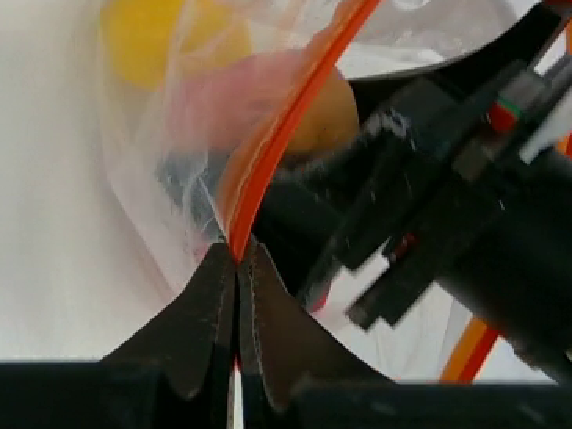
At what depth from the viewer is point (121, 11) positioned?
1.072ft

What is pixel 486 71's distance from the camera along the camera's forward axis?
212 mm

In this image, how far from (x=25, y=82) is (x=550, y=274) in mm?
267

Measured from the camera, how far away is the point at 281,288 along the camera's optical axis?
11.3 cm

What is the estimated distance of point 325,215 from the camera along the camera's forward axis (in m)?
0.177

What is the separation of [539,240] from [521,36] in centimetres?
7.3

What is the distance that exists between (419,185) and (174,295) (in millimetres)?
238

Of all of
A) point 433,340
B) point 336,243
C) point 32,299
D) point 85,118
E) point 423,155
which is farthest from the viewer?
point 433,340

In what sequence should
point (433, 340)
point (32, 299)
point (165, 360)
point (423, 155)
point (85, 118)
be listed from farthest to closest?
1. point (433, 340)
2. point (85, 118)
3. point (32, 299)
4. point (423, 155)
5. point (165, 360)

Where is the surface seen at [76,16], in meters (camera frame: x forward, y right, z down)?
(0.332, -0.119, -0.112)

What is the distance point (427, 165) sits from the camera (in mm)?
148

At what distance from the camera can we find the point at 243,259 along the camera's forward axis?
13.2cm

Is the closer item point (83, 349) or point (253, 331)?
point (253, 331)

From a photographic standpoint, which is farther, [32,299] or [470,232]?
[32,299]

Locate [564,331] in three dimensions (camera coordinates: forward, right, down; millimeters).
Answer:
(177, 76, 32)

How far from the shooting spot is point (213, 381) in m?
0.073

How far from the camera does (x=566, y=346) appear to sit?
17.8cm

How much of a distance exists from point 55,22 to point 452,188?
256mm

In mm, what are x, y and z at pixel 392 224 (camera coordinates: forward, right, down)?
(160, 27, 2)

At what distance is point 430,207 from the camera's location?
0.166 m

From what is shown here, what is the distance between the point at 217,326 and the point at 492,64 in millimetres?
157

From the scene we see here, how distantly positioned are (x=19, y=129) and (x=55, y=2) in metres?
0.076

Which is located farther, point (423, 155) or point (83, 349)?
point (83, 349)
